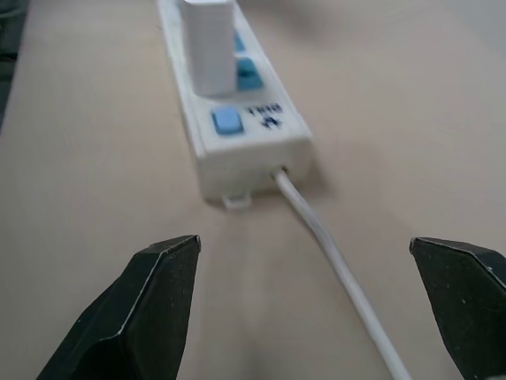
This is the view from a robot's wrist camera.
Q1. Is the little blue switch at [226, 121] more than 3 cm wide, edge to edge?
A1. No

